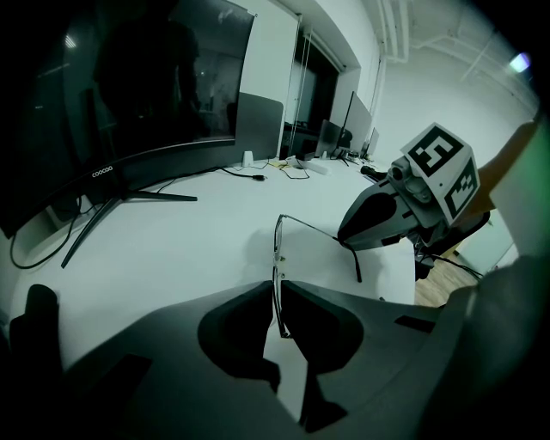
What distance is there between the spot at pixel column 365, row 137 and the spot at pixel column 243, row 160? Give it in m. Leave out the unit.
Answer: 1.311
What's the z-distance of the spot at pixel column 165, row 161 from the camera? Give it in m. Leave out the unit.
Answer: 0.284
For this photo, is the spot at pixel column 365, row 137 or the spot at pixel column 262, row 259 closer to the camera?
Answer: spot at pixel column 262, row 259
